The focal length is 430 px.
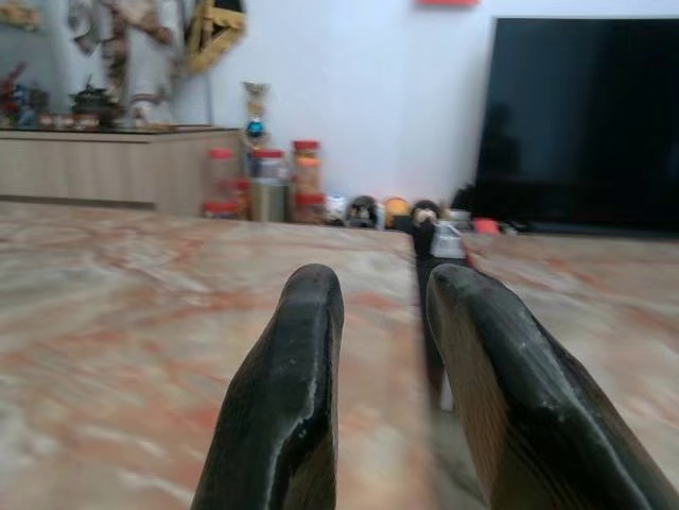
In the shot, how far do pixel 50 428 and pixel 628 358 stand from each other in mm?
502

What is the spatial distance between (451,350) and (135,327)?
0.44 metres

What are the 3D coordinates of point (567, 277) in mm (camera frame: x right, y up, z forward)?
(348, -47, 636)

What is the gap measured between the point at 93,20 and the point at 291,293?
60.98 inches

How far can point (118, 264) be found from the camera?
0.64 meters

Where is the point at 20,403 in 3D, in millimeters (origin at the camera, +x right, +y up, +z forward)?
(-244, -122, 330)

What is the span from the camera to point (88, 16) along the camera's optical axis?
4.200 ft

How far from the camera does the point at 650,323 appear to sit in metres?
0.48

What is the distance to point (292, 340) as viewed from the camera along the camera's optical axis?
0.223ft

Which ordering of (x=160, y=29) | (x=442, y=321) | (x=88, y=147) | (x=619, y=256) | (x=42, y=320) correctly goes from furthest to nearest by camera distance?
(x=160, y=29), (x=88, y=147), (x=619, y=256), (x=42, y=320), (x=442, y=321)

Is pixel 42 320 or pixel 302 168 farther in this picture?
pixel 302 168

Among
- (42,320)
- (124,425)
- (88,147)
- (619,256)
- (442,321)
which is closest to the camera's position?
(442,321)

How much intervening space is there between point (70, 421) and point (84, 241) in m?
0.55

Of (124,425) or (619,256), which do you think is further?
(619,256)

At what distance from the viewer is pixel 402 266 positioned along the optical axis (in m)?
0.67

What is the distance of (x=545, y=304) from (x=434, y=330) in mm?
496

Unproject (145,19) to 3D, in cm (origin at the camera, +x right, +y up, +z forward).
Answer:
(-56.0, 66.8, 125.7)

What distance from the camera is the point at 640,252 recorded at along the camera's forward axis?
0.82 metres

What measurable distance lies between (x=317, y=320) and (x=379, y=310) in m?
0.44

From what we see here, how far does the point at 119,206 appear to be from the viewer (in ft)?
3.56

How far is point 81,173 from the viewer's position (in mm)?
1073

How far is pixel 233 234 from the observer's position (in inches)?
33.63
